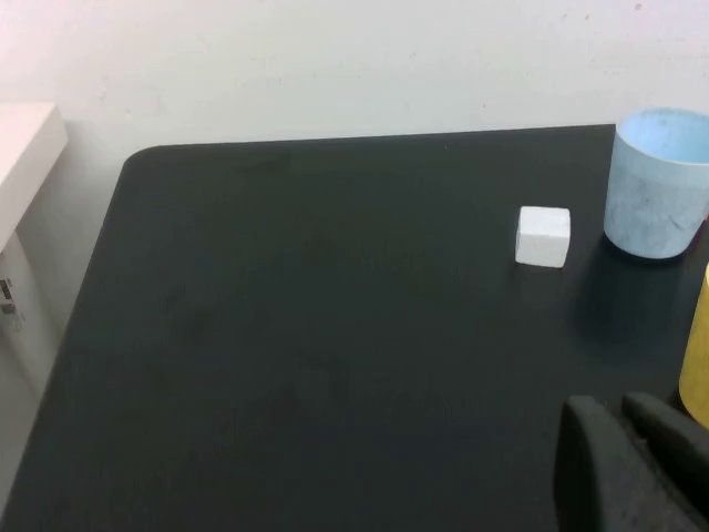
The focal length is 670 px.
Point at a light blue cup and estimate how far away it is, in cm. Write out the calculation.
Position in the image: (656, 183)
Edge pixels: (656, 109), (656, 258)
Span in pixels = 258 - 109 = 149 px
Physical span ≈ 10.7 cm
Depth = focal length × physical span / span in pixels = 670 × 10.7 / 149 = 48.1 cm
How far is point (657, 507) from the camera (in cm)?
8.0
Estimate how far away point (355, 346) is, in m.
0.431
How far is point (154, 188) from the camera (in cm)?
58.3
